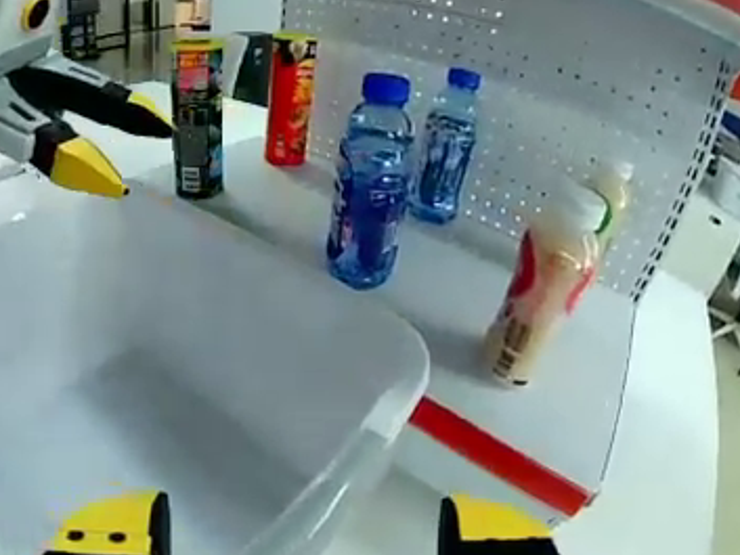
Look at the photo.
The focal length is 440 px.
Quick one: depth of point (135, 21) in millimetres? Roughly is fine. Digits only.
5376

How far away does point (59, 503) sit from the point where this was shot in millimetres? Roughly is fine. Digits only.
328

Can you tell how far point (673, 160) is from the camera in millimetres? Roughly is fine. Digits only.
448

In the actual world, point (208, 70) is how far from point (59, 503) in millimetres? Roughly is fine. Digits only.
513

